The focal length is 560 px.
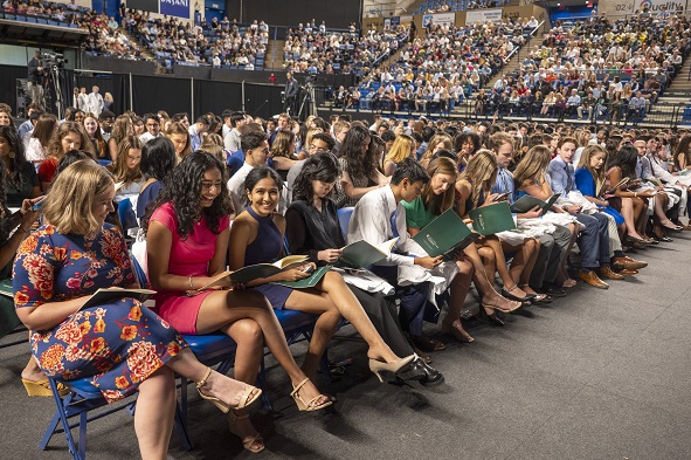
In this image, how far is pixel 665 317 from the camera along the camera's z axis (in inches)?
185

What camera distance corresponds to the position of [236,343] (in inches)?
98.2

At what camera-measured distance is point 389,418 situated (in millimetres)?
2899

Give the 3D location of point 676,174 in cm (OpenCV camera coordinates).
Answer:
(500, -83, 880)

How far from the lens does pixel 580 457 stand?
265 cm

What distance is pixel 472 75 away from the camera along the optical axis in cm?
2049

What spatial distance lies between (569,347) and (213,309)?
2677mm

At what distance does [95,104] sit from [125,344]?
12077 millimetres

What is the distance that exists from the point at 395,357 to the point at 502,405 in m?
0.70

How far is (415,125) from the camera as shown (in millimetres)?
8835

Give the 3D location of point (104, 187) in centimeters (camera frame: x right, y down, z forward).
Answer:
(-97, -17, 222)

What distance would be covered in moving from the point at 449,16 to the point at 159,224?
1038 inches

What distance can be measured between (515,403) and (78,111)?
20.8 ft

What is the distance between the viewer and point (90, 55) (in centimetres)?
1767

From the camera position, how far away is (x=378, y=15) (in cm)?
2866

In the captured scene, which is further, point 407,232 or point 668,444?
point 407,232

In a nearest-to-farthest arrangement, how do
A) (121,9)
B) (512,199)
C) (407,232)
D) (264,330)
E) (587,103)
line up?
(264,330) < (407,232) < (512,199) < (587,103) < (121,9)

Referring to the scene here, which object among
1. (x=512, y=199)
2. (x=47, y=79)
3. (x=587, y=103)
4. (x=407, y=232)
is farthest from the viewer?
(x=587, y=103)

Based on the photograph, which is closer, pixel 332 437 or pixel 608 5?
pixel 332 437

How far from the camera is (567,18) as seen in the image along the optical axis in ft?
82.9

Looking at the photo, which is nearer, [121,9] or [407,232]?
[407,232]

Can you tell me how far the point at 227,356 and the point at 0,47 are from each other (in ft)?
61.2

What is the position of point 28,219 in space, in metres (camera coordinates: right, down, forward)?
(-1.70, -0.06, 2.94)
